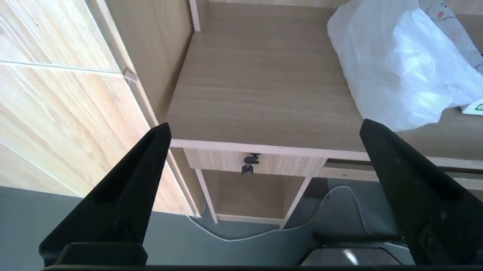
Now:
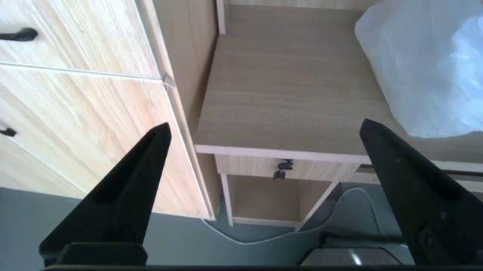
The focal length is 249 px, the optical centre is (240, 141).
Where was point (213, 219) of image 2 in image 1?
[198, 216]
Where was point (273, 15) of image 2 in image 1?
[249, 13]
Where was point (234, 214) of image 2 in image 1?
[217, 211]
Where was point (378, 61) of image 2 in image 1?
[344, 57]
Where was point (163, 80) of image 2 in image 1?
[123, 74]
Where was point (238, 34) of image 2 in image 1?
[212, 31]
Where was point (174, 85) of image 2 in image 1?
[137, 79]
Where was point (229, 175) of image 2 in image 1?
[203, 170]
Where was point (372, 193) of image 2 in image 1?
[356, 191]
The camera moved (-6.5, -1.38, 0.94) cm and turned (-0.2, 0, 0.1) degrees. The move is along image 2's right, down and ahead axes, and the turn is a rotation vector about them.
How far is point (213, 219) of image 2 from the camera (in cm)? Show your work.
Match in image 1: (198, 216)
Lens distortion: small
Without the rotation = (198, 216) rotated by (0.2, 0, -0.1) degrees = (198, 215)
Disparity in x = 198 - 213 = -15 px
Pixels from centre = 198 - 240 = -42 px
Depth = (focal length * move right - pixels from centre * move ahead) / disparity = (249 * (-6.5) - (-42) * 0.94) / (-15) = (-1618.5 - (-39.48)) / (-15) = -1579.02 / (-15) = 105.3 cm
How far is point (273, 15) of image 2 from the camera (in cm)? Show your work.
Match in image 1: (249, 13)
Lens distortion: small
Without the rotation = (249, 13) rotated by (0.2, 0, -0.1) degrees = (249, 12)
Disparity in x = 249 - 273 = -24 px
Pixels from centre = 249 - 240 = 9 px
Depth = (focal length * move right - pixels from centre * move ahead) / disparity = (249 * (-6.5) - 9 * 0.94) / (-24) = (-1618.5 - 8.46) / (-24) = -1626.96 / (-24) = 67.8 cm
